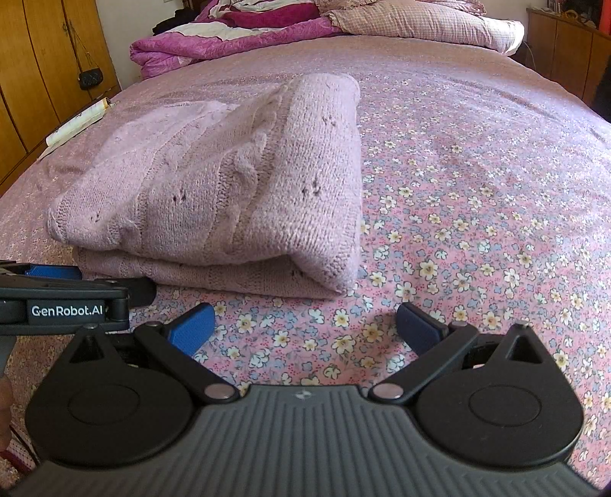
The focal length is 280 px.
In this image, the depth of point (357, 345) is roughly 14 cm.
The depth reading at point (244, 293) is 17 cm.
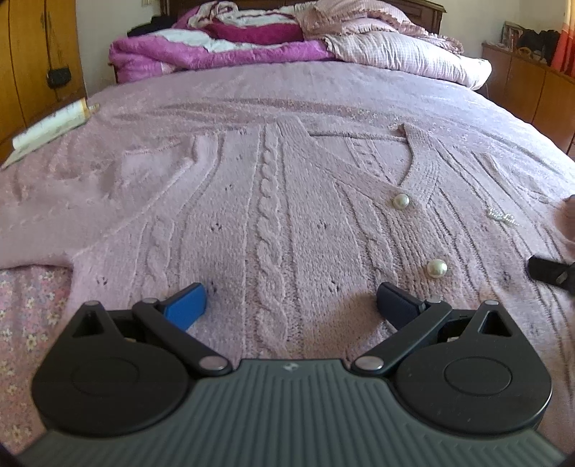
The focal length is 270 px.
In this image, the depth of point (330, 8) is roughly 105 cm.
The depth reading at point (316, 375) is 6 cm.
